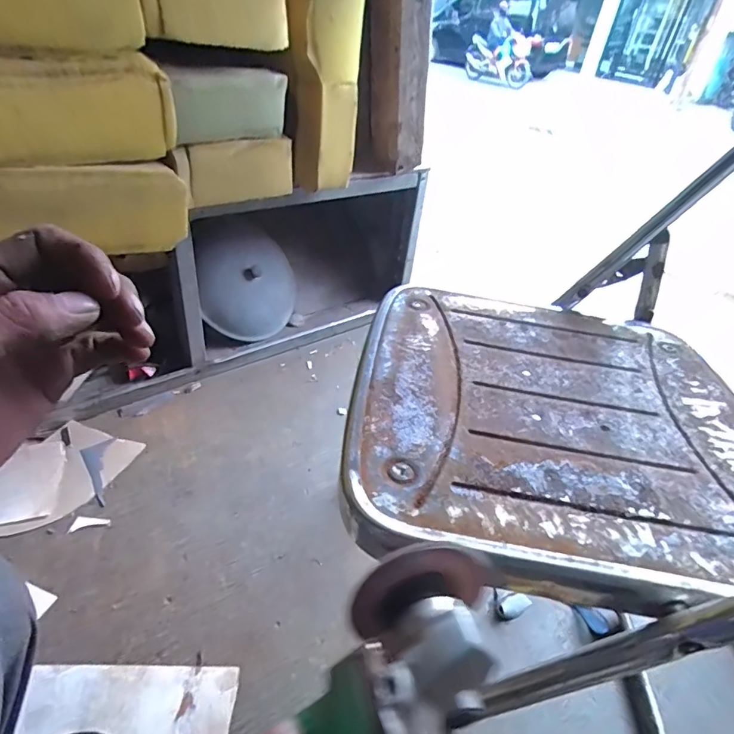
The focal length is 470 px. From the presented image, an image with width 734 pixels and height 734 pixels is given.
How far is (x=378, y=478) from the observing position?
33.8cm

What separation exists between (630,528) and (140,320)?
34.1 centimetres

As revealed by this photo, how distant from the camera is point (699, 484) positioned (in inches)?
14.55

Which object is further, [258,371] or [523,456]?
[258,371]

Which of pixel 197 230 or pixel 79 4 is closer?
pixel 79 4

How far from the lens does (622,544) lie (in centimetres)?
31.6

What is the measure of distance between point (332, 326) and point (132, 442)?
1.745 ft

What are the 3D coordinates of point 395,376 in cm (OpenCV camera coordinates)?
(2.7, 0.9, 43.3)

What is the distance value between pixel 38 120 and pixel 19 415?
534 mm

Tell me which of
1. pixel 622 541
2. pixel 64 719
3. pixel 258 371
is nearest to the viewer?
pixel 622 541

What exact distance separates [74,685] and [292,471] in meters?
0.415

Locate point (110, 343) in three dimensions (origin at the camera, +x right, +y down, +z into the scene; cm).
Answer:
(-14.9, -1.4, 27.2)

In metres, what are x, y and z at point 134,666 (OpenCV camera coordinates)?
(-0.290, 0.373, 0.584)

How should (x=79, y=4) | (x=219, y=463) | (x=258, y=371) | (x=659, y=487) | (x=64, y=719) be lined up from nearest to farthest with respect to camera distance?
1. (x=659, y=487)
2. (x=64, y=719)
3. (x=79, y=4)
4. (x=219, y=463)
5. (x=258, y=371)

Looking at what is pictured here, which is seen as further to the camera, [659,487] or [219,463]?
[219,463]

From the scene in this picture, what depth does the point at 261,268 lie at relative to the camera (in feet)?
3.463

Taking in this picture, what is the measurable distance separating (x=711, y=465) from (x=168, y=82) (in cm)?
77.7

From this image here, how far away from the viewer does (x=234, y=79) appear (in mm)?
701

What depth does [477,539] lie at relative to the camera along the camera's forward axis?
303 millimetres

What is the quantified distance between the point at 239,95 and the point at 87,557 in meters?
0.732

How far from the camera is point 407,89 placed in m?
0.927

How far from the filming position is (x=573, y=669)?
321mm

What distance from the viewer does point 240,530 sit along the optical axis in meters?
0.750
